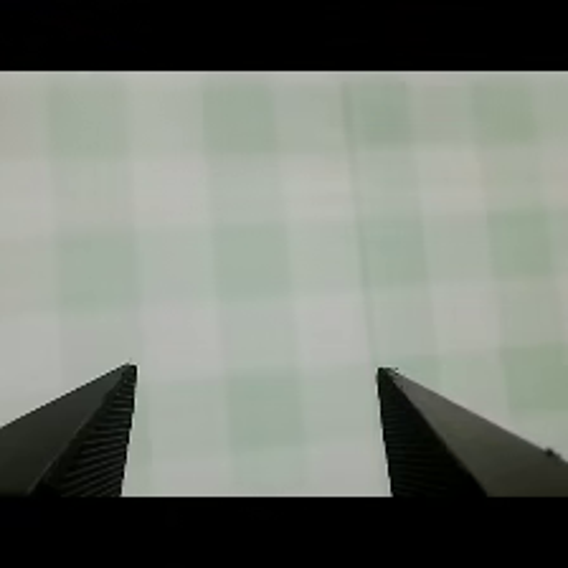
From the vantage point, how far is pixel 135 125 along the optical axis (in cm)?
31.6

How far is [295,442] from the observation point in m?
0.315

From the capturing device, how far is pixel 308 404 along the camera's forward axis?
12.51 inches

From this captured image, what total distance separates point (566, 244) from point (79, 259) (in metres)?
0.274

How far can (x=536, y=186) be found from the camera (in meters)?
0.357

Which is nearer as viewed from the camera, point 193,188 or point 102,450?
point 102,450

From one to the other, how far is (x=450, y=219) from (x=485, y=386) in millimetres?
96

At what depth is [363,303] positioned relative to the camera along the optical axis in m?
0.329

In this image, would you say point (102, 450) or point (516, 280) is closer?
point (102, 450)

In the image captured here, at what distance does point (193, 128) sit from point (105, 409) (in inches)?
9.64

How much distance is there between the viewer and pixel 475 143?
35.3cm

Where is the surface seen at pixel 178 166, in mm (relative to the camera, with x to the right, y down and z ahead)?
(-45, -67, 318)

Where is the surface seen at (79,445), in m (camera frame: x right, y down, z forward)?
(-0.027, 0.022, 0.090)

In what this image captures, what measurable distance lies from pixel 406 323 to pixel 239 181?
0.119 metres

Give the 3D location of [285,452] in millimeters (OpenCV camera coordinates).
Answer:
(11, 82, 313)

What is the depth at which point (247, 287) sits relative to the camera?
1.044 feet

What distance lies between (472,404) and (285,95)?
0.199 metres

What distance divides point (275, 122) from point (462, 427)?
264 millimetres

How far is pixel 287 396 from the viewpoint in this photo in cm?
31.6

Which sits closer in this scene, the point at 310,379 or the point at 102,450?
the point at 102,450

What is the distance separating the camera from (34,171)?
11.98 inches
